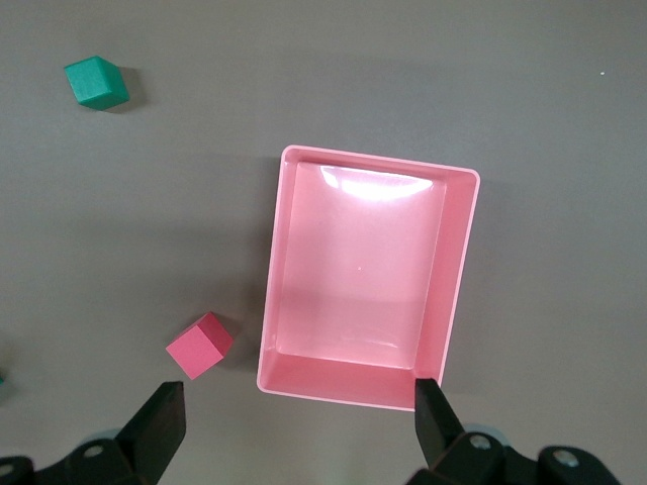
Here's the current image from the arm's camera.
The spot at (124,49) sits 546 mm from the camera.
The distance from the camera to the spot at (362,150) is 561 mm.
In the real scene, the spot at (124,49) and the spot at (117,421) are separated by 578 mm, point to point.
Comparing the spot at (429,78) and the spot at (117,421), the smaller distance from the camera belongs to the spot at (429,78).
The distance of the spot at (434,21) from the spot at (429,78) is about 74 mm.
